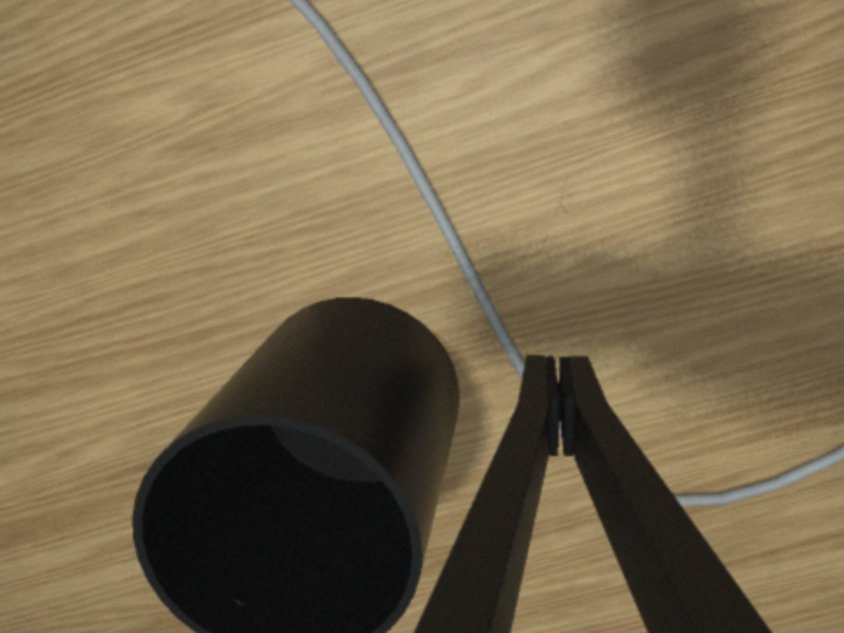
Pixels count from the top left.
- Where's the mug relative to the claw, left or right? Tell me briefly.
- Left.
- How distant is point 822,149 from the gripper fingertips? Roughly is fine. Tell me briefly.
- Around 159mm to point 822,149.
- What is the forward (approach-axis) distance from the jaw tips to the mug? Roughly is fine. Tell me briefly.
- Looks like 94mm.
